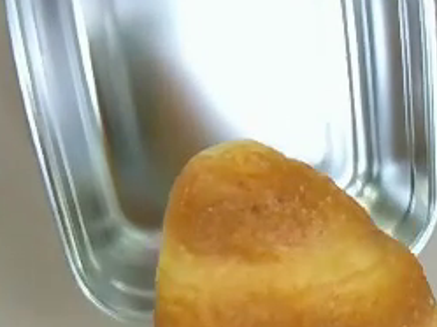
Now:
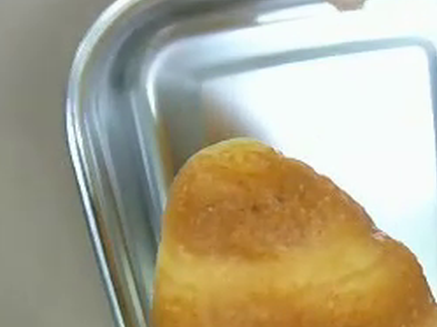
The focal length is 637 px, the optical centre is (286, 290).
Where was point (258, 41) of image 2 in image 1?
out of view
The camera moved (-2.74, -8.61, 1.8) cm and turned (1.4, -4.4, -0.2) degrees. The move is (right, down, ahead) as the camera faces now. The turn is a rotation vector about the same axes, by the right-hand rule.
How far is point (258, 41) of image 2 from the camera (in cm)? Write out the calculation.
In image 1: out of view, so can't triangulate
Depth by eye ≈ 17.3 cm
